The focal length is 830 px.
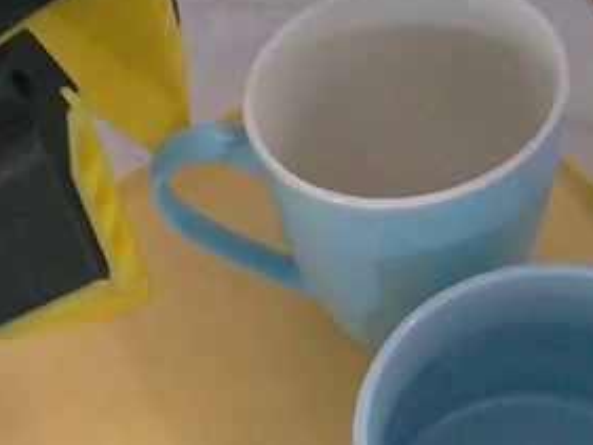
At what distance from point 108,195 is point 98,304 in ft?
0.079

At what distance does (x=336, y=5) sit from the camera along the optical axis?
24.9 centimetres

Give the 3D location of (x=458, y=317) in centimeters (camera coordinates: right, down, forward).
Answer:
(4.0, 2.4, 20.9)

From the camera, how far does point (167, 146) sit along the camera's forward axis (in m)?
0.240

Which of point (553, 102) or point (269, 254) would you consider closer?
point (553, 102)

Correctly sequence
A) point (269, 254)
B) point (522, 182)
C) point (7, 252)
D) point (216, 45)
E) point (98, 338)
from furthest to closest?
point (216, 45) > point (98, 338) > point (269, 254) > point (522, 182) > point (7, 252)

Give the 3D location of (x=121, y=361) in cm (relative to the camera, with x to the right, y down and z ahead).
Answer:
(-6.6, 5.3, 30.7)

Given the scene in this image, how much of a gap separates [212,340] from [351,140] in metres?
0.090

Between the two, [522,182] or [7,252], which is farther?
[522,182]

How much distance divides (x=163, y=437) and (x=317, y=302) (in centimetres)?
7.3

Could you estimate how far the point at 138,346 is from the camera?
1.016 feet

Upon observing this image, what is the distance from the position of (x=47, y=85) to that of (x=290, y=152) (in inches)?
4.12

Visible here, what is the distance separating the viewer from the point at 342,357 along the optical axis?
0.295 metres

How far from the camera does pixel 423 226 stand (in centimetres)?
20.7

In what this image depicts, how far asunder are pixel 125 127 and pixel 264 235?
0.088 m

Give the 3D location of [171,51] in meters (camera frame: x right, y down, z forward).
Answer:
(-0.037, -0.050, 0.251)

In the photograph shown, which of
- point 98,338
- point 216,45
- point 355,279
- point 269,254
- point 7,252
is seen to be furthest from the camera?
point 216,45

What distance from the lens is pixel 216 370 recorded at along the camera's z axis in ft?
0.980

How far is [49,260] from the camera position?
0.165 meters

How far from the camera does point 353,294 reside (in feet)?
0.804

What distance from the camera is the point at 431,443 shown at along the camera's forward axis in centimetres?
26.1

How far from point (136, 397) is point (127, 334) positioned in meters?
0.028

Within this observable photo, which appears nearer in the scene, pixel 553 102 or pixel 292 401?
pixel 553 102
